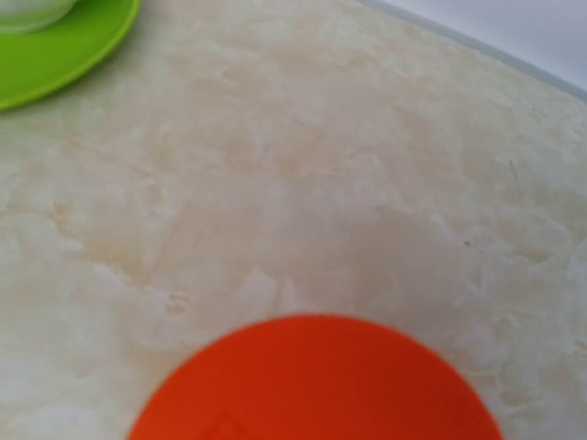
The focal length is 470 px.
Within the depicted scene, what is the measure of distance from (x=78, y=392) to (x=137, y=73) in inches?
5.95

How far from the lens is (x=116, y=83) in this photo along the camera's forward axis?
21.6cm

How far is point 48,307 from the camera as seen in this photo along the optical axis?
159 millimetres

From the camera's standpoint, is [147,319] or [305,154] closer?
[147,319]

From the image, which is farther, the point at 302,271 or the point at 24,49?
the point at 24,49

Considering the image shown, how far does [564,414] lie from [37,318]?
0.695 ft

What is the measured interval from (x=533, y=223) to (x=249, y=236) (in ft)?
0.46

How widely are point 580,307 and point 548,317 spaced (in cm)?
2.2

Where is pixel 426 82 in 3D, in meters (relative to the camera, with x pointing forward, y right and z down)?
(0.253, 0.077, -0.078)

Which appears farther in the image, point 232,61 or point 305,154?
point 232,61

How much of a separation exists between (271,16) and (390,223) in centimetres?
14.3

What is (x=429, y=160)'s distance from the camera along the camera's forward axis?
0.732 feet

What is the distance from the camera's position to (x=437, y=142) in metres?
0.23

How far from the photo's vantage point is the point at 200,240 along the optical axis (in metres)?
0.18

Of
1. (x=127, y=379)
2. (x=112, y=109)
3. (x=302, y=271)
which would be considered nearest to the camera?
(x=127, y=379)

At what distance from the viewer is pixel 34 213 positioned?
176 millimetres

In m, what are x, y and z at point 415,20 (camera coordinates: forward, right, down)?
(0.289, 0.083, -0.132)

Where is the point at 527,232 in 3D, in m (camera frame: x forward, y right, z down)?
(0.213, 0.116, 0.006)

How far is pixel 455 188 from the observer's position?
8.56 inches

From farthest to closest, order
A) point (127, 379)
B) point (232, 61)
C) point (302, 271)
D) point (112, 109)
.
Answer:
1. point (232, 61)
2. point (112, 109)
3. point (302, 271)
4. point (127, 379)

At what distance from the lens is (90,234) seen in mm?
176

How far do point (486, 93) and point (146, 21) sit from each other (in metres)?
0.20

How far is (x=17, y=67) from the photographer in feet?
0.68
